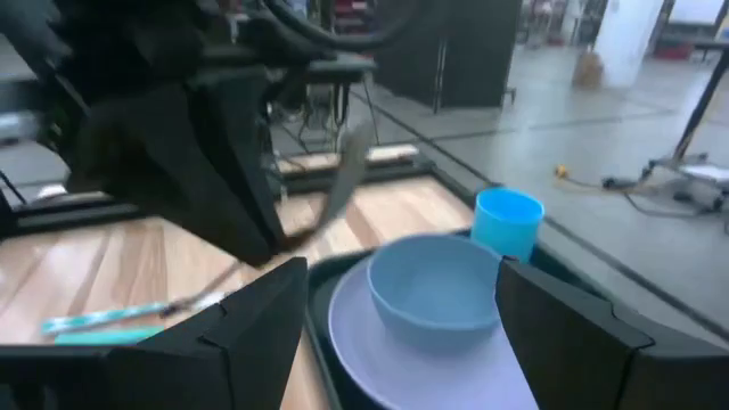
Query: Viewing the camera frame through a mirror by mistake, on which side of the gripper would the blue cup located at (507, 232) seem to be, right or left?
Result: left
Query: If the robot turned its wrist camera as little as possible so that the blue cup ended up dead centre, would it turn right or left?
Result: right
